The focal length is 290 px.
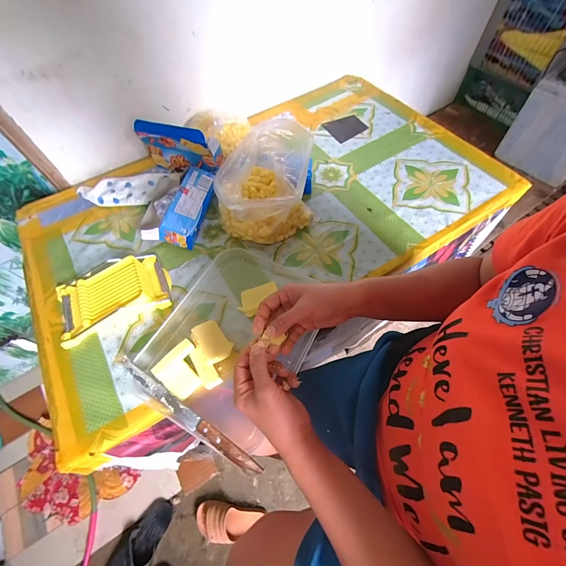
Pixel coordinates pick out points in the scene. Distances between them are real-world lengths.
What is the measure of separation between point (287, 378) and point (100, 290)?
39.0 centimetres

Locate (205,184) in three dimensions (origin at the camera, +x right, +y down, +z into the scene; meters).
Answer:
(-0.169, -0.213, 0.622)

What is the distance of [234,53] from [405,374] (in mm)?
1255

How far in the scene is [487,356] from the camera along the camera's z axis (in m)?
0.226

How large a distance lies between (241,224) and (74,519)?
1206mm

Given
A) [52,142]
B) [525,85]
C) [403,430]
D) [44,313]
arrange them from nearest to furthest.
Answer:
1. [403,430]
2. [44,313]
3. [52,142]
4. [525,85]

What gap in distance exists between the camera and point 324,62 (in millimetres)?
1084

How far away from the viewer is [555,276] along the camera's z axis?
0.216 meters

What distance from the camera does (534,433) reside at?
186 millimetres

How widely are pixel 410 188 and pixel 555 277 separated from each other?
1.589ft

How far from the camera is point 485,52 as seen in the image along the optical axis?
114.5 cm

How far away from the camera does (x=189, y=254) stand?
593 mm

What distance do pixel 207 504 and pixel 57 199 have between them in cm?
104.7

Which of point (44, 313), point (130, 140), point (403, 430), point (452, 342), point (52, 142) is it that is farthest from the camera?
point (130, 140)

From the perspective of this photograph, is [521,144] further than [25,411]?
No

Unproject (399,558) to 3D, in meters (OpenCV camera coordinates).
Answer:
(0.107, 0.255, 0.264)

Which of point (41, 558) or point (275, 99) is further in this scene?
point (275, 99)

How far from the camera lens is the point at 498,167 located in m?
0.648

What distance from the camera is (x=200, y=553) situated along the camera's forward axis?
0.940 meters

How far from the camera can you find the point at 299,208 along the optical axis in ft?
1.951

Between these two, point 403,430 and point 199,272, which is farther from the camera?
point 199,272

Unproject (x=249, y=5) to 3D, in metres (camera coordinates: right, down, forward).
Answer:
(-0.106, -0.870, 0.896)

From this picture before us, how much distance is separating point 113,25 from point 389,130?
0.649m
